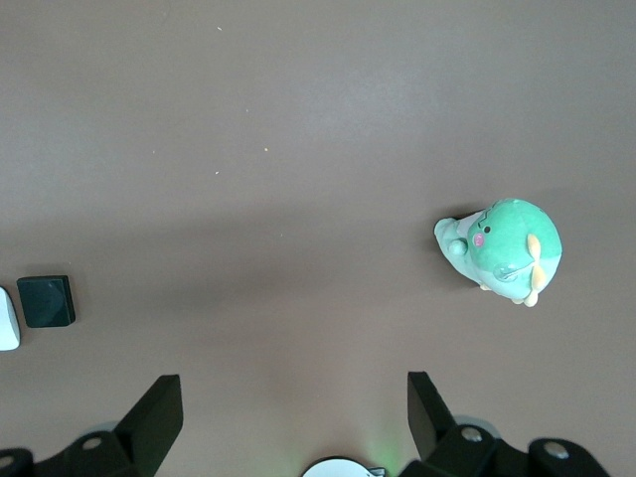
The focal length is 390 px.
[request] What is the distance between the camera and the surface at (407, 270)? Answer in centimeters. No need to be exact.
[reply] I'd say 62cm.
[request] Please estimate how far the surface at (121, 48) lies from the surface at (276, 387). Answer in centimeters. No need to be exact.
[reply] Close to 58cm.
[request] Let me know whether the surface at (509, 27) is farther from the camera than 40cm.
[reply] yes
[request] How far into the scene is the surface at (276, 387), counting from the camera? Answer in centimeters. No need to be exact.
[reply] It's 67cm away.
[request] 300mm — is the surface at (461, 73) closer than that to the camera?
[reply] no
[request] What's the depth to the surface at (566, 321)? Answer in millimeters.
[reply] Depth: 650mm.
